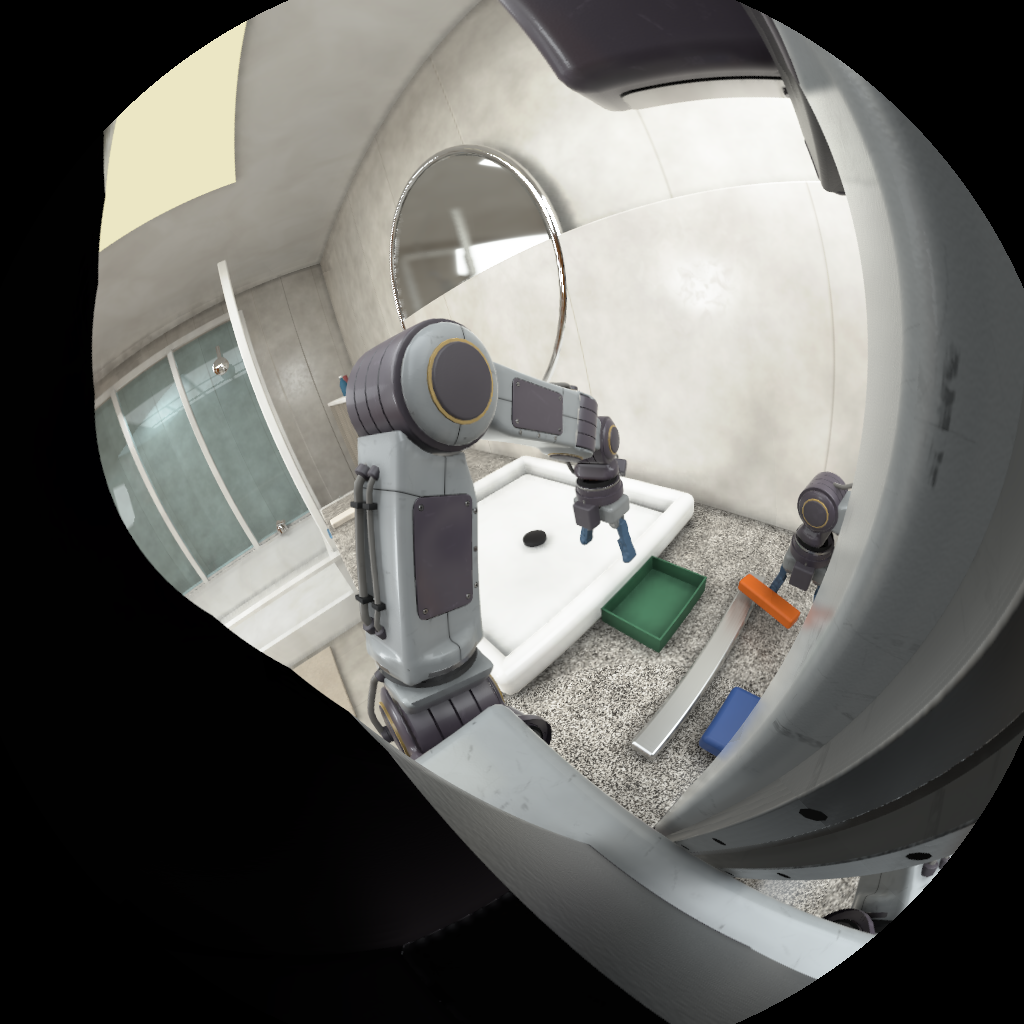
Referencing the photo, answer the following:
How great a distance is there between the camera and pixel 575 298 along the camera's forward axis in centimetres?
70.8

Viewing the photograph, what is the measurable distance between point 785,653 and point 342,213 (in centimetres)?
291.3

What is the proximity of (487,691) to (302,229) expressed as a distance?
9.359 ft

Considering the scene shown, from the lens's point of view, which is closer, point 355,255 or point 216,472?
point 355,255

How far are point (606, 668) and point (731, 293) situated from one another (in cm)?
69.3

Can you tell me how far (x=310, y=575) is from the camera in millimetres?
1766

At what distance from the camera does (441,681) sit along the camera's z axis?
0.684 ft

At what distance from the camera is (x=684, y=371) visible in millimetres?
607

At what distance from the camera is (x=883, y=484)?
0.016 metres

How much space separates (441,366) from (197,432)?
3.062m

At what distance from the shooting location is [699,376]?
23.06 inches

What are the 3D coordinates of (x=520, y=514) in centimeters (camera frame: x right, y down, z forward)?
(2.3, 0.7, 89.3)

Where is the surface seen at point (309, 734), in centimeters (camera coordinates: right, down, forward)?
(-1.4, 1.5, 1.7)

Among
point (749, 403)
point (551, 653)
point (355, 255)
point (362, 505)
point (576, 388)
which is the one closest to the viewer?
point (362, 505)

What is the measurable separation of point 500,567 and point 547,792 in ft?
1.989

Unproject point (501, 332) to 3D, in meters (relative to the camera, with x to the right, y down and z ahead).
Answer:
(-0.034, -0.578, 0.979)

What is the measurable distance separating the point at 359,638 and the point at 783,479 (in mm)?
2250

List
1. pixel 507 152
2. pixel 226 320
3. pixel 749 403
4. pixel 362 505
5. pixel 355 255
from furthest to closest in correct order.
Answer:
pixel 226 320, pixel 355 255, pixel 507 152, pixel 749 403, pixel 362 505

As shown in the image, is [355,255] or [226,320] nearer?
[355,255]

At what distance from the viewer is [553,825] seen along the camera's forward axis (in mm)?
104

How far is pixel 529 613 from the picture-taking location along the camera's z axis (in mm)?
588

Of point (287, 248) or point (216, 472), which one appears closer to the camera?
point (287, 248)

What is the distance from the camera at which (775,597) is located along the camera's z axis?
396 millimetres
